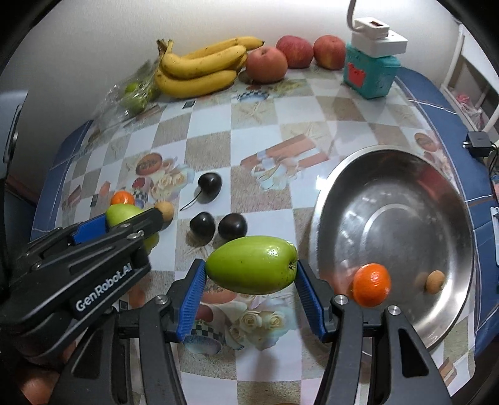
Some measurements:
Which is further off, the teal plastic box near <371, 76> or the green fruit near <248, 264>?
teal plastic box
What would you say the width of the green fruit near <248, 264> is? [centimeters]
3.3
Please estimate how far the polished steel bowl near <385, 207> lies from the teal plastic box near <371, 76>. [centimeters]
21.0
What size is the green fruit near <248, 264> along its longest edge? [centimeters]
5.4
